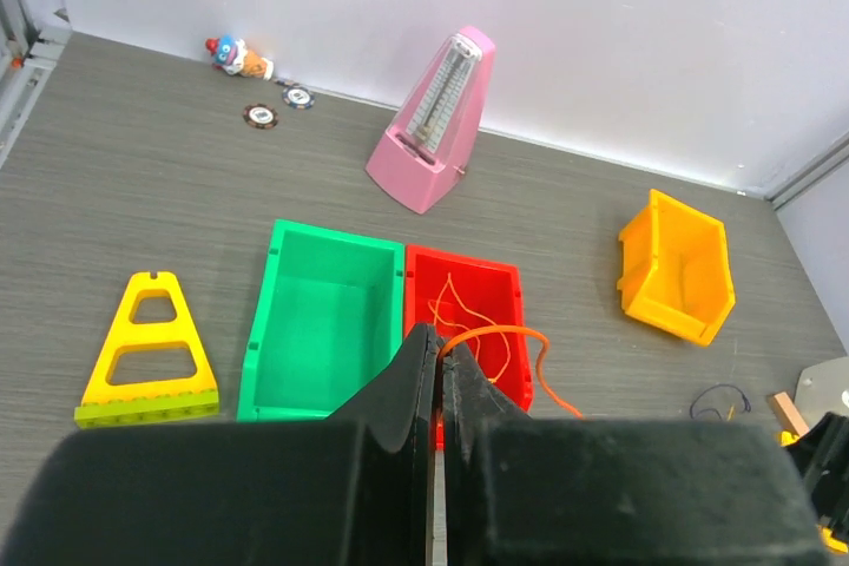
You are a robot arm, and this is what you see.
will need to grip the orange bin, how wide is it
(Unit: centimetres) About 15.2 cm, judging by the image.
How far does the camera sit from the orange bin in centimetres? Estimated at 71.7 cm.
